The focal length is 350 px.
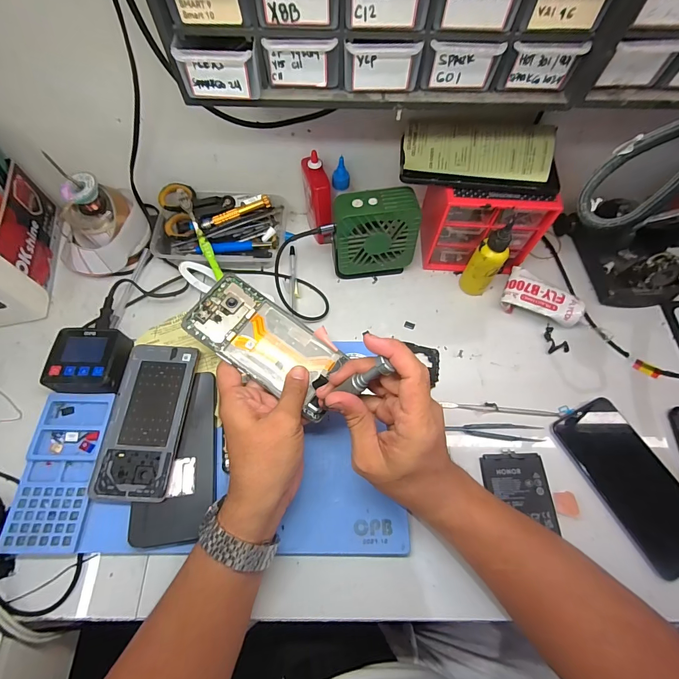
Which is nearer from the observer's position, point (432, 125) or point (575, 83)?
point (575, 83)

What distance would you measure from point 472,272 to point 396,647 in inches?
18.63

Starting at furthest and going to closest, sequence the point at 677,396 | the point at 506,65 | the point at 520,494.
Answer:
the point at 677,396
the point at 520,494
the point at 506,65

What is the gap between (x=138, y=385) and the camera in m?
0.383

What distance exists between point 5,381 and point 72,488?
0.169 meters

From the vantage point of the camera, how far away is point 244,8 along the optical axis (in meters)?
0.221

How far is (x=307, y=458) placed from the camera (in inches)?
14.58

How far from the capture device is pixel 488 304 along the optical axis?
1.522 feet

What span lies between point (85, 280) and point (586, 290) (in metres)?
0.665

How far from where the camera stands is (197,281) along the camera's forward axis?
45.2 cm

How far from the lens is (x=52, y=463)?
1.174ft

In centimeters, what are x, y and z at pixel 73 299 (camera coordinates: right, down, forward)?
(-34.2, -5.1, 45.5)

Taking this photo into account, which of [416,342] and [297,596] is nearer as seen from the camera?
[297,596]

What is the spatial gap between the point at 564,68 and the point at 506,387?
303 mm

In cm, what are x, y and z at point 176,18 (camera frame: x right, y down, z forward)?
(-10.4, -20.6, 22.8)

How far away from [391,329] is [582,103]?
0.271 metres

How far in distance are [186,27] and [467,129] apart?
0.283 metres

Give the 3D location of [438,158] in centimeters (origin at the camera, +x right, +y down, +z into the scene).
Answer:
(10.8, -19.7, 38.6)

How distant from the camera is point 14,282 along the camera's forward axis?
0.399 metres

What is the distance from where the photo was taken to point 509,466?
37.4 centimetres

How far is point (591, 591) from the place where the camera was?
0.278 meters

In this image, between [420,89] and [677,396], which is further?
[677,396]

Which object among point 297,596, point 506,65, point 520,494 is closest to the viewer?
point 506,65
